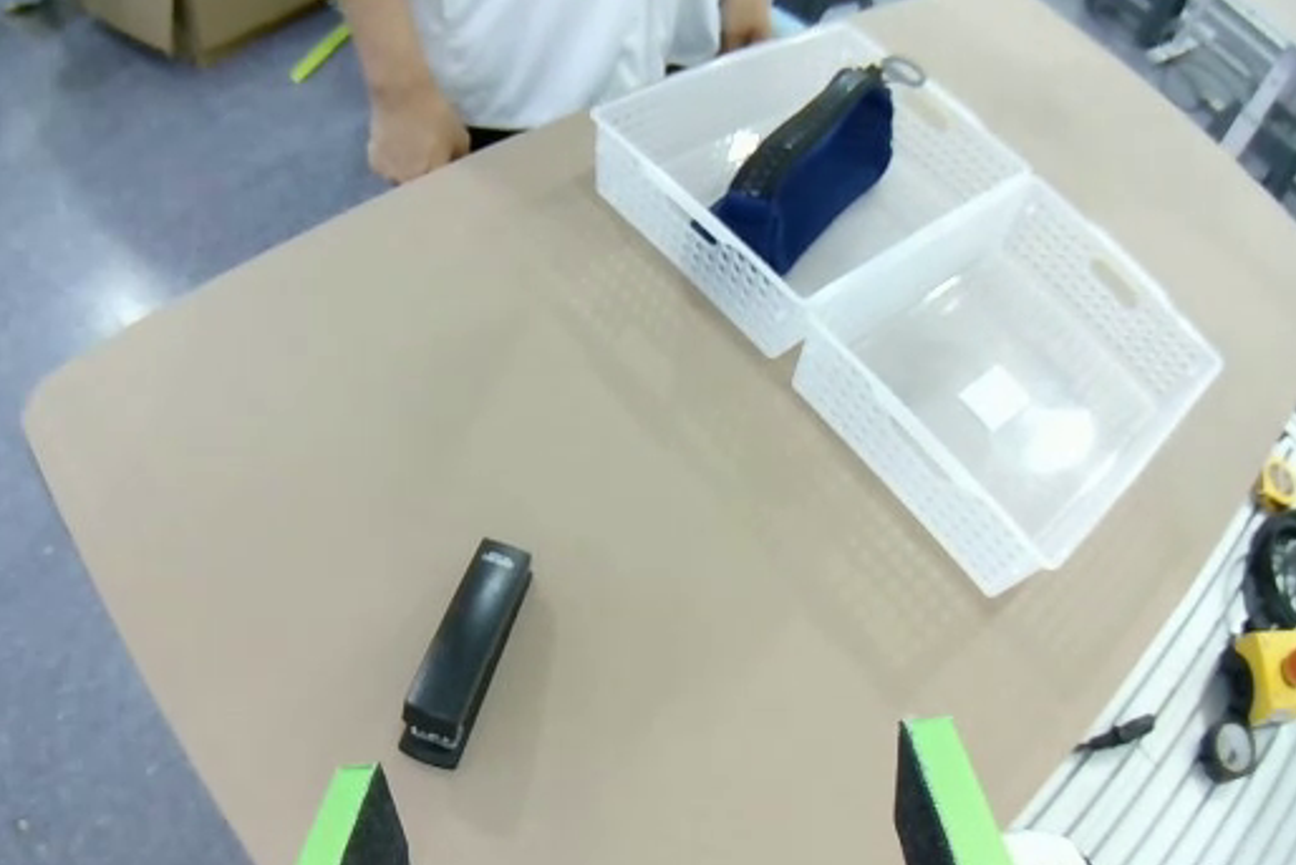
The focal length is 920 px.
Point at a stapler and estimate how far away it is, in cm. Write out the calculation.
Position in the image: (467, 651)
Edges: (421, 759), (506, 543)
Size in pixels = sqrt((506 - 421)^2 + (759 - 543)^2) = 232 px
True size: about 12.1 cm
Distance from the camera = focal length * true size / size in pixels = 920 * 12.1 / 232 = 48.0 cm
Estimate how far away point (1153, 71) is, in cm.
250.9
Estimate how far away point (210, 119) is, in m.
2.001
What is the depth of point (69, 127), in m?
1.985
